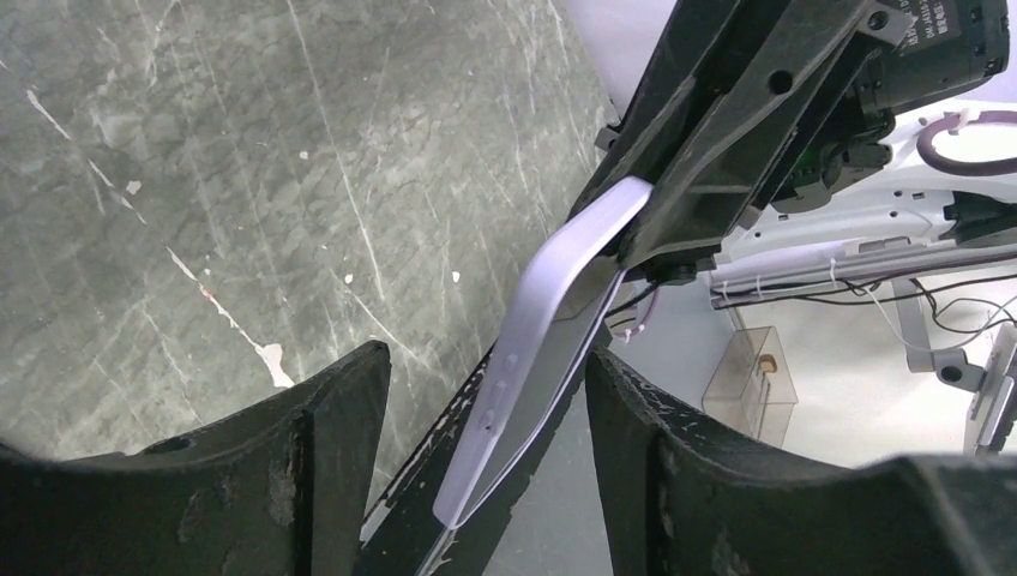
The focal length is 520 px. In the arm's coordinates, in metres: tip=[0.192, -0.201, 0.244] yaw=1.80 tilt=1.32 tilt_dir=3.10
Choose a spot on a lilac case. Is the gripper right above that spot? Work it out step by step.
Lilac case: at (503, 425)
Where the gripper would land: (485, 352)
Error right in the image ~ 0.013 m
Error up in the image ~ -0.019 m
Image right, in the arm's axes = (cos(yaw), sin(yaw)) = (cos(1.80), sin(1.80)) = (-0.227, 0.974)
Image up, in the arm's axes = (-sin(yaw), cos(yaw)) = (-0.974, -0.227)
Move = error right * image right + error up * image up = 0.013 * (-0.227, 0.974) + (-0.019) * (-0.974, -0.227) = (0.016, 0.017) m
Target = tip + move = (0.192, -0.201) + (0.016, 0.017) = (0.208, -0.184) m
Length of the move = sqrt(0.016**2 + 0.017**2) = 0.023 m
Lined up (within 0.02 m)? 0.023 >= 0.02, so no
